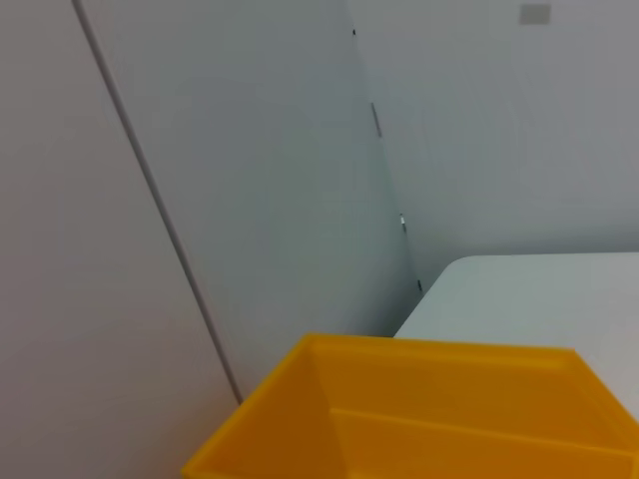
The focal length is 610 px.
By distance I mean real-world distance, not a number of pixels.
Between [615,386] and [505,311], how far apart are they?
0.150 m

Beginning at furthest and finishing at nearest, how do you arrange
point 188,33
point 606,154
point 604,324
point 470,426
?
point 606,154, point 604,324, point 188,33, point 470,426

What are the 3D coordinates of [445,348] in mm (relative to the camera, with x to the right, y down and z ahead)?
(81, 65, 372)

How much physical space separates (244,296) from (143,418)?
0.126 m

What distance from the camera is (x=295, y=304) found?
0.545m

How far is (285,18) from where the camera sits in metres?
0.571

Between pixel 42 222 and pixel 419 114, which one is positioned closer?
pixel 42 222

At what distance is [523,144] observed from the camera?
676 mm

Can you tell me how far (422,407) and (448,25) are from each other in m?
0.432

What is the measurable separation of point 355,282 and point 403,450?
10.12 inches

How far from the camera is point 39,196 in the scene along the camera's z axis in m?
0.340

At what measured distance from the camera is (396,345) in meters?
0.391

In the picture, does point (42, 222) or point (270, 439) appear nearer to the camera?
point (42, 222)

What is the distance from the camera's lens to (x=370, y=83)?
0.719 m

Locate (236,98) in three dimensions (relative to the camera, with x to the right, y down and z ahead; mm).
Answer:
(-62, -116, 493)

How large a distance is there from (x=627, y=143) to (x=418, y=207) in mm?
241

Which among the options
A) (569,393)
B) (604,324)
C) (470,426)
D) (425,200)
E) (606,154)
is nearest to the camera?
(569,393)

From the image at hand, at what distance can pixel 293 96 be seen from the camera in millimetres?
571

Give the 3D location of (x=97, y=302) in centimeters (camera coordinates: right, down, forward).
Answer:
(-12.9, 3.7, 36.6)

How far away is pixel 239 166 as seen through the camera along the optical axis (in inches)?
19.20

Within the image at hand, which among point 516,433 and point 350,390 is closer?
point 516,433

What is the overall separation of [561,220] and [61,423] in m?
0.565

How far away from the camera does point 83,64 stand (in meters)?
0.367
